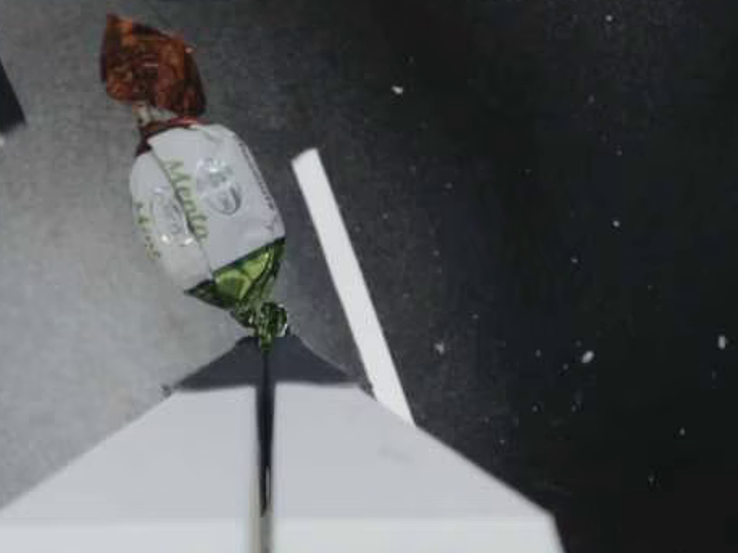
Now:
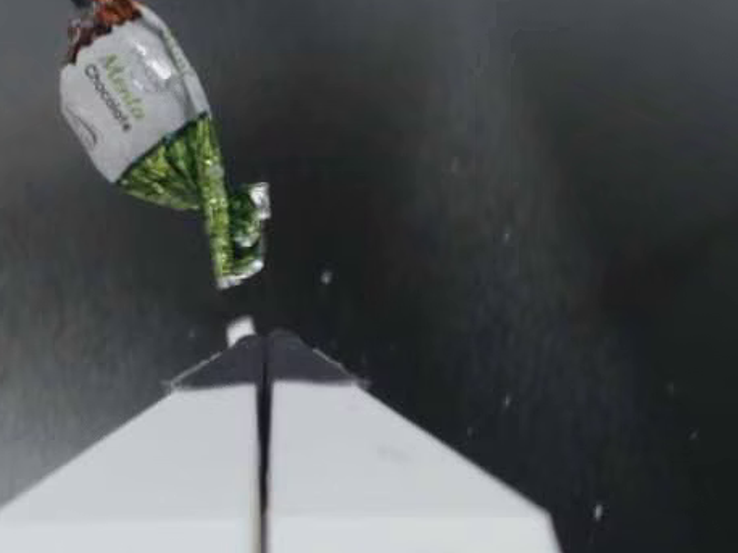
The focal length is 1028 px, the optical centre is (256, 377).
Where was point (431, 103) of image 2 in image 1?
out of view
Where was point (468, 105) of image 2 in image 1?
out of view
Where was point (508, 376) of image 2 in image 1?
[608, 198]
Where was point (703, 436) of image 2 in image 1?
out of view
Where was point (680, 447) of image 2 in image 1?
out of view
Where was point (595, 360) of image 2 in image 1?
[708, 173]
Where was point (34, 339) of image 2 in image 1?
[81, 186]
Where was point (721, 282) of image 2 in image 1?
out of view
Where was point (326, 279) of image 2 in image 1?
[394, 94]
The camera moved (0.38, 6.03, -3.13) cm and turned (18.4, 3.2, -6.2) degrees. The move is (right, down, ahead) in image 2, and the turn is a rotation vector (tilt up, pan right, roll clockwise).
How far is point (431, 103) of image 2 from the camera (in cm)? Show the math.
In image 1: out of view, so can't triangulate
Depth ≈ 40.3 cm
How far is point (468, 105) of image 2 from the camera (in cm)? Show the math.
In image 1: out of view, so can't triangulate
Depth ≈ 39.9 cm
